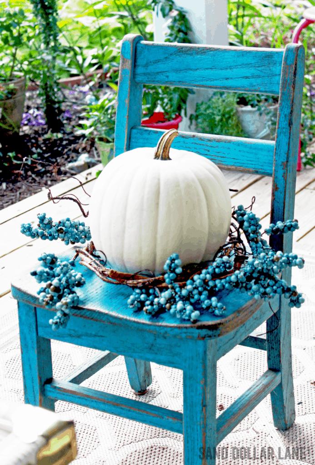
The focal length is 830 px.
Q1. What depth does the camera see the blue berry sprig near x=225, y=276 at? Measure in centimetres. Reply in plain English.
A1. Roughly 124 centimetres.

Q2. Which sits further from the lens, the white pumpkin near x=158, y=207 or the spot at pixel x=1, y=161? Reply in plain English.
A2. My answer is the spot at pixel x=1, y=161.

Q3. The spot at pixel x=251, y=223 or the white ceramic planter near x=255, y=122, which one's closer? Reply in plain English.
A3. I'd say the spot at pixel x=251, y=223.

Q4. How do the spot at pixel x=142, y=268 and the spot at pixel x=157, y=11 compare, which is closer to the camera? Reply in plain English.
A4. The nearer one is the spot at pixel x=142, y=268.

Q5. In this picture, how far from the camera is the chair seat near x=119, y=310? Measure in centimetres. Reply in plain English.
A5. The depth is 123 centimetres.

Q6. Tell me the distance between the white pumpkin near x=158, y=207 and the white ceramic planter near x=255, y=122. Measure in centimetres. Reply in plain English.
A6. It's about 190 centimetres.

